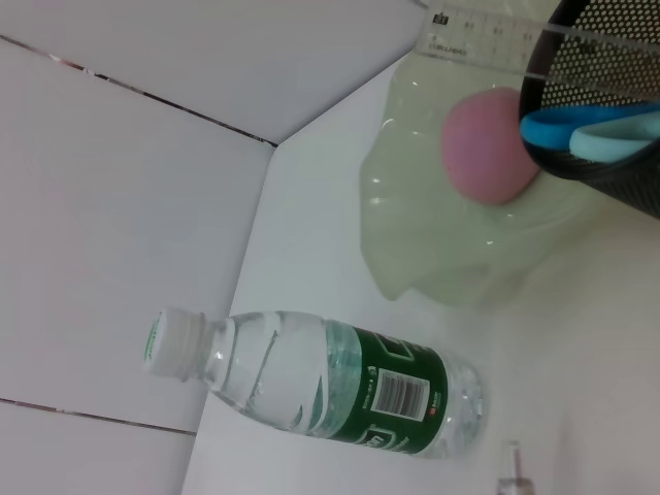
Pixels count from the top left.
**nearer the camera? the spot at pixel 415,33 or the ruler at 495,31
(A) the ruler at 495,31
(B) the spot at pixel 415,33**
(A) the ruler at 495,31

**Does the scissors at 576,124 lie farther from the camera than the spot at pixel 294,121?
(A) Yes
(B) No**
(B) No

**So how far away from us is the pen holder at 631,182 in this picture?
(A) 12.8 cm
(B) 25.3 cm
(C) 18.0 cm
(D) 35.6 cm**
(C) 18.0 cm

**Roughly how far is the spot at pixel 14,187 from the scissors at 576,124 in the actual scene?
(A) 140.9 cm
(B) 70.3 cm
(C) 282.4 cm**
(B) 70.3 cm

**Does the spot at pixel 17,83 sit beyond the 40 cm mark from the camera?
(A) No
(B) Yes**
(B) Yes

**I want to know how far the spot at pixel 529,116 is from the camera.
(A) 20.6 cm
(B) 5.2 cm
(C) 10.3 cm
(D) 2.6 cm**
(A) 20.6 cm

